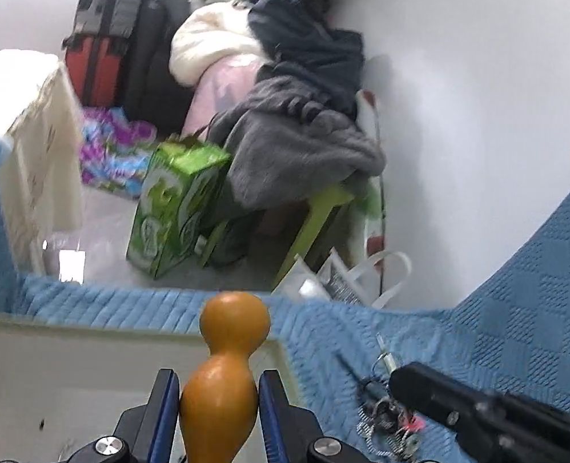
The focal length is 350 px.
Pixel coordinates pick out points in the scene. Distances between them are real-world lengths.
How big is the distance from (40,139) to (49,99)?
8.4 centimetres

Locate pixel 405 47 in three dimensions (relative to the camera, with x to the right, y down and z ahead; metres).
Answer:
(0.401, -0.589, 0.966)

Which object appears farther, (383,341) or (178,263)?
(178,263)

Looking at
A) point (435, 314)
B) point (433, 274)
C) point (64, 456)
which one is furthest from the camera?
point (433, 274)

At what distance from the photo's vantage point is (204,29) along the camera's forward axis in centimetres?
105.1

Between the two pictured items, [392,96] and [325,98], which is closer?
[325,98]

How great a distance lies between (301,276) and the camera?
74.4 centimetres

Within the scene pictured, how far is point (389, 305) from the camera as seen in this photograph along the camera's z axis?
0.911 meters

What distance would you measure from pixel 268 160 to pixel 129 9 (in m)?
0.983

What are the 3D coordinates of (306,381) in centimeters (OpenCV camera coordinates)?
(2.9, 16.7, 37.4)

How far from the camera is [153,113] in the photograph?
52.81 inches

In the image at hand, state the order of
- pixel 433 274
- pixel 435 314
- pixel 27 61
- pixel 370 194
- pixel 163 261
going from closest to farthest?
pixel 27 61 < pixel 435 314 < pixel 433 274 < pixel 163 261 < pixel 370 194

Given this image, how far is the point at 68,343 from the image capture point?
8.10 inches

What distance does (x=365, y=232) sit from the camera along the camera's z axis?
3.071 feet

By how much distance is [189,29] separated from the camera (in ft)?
3.525

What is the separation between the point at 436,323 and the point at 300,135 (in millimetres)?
471

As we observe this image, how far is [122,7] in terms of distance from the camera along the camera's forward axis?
1.088 meters

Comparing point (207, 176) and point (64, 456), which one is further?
point (207, 176)

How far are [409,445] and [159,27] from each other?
146.3 centimetres

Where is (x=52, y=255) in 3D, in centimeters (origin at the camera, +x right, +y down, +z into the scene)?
(-62.2, 4.7, 80.4)

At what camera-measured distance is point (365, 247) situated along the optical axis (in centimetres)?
92.2

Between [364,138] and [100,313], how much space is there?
660mm

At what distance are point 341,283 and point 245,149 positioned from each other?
38.2 cm
